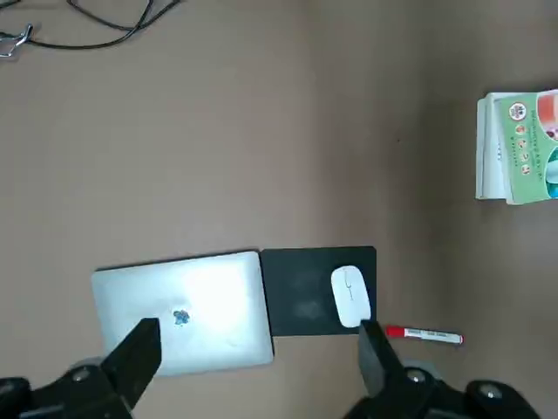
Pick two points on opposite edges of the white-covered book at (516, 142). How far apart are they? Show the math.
Physical size ≈ 18.2 cm
Edge pixels: (516, 92), (516, 204)
Size in the image = 204 − 92 = 112 px
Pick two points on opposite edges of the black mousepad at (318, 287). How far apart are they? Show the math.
Physical size ≈ 16.1 cm
Edge pixels: (318, 248), (320, 334)
Size in the image = √((320 − 318)² + (334 − 248)²) = 86 px
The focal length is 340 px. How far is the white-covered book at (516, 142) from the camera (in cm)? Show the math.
Depth = focal length × physical size ÷ size in the image = 340 × 18.2 ÷ 112 = 55.2 cm
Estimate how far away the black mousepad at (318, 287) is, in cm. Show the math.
Depth = focal length × physical size ÷ size in the image = 340 × 16.1 ÷ 86 = 63.7 cm
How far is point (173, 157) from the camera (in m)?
0.593
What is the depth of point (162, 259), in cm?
60.9
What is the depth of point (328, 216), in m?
0.603
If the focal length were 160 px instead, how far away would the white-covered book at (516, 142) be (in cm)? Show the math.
Depth = focal length × physical size ÷ size in the image = 160 × 18.2 ÷ 112 = 26.0 cm
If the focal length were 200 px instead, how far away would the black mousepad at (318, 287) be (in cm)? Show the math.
Depth = focal length × physical size ÷ size in the image = 200 × 16.1 ÷ 86 = 37.4 cm
